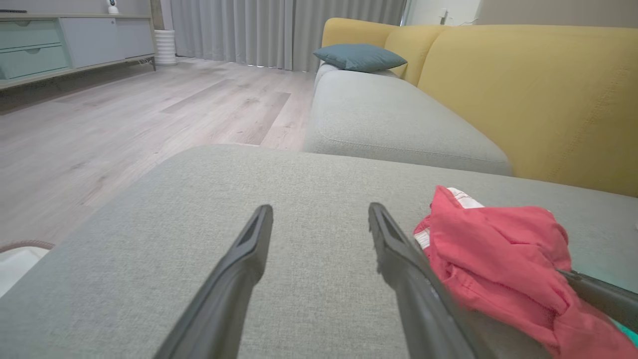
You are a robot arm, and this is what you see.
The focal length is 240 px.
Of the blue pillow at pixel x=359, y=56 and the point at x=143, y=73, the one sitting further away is the point at x=143, y=73.
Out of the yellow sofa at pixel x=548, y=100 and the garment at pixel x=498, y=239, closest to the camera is the garment.
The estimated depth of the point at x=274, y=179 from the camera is 0.348m.
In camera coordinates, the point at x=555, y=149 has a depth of 0.575m.
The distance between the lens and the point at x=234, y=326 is 0.063m.
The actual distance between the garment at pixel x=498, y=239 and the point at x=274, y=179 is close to 0.265m.
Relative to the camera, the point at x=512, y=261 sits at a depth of 0.171m.
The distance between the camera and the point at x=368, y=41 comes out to 2.463m.
